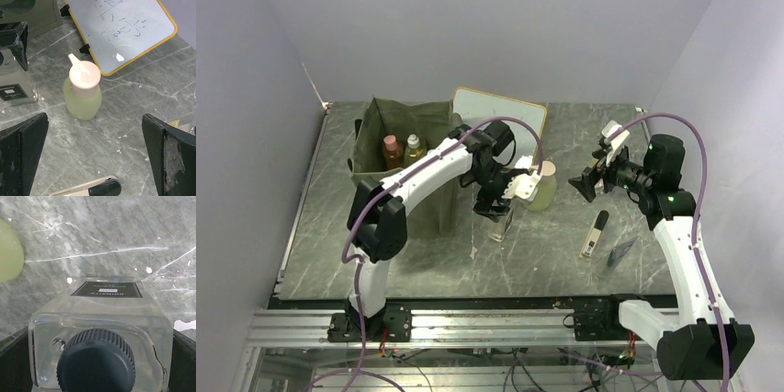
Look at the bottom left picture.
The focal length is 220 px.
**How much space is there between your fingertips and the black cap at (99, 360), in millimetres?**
around 56 mm

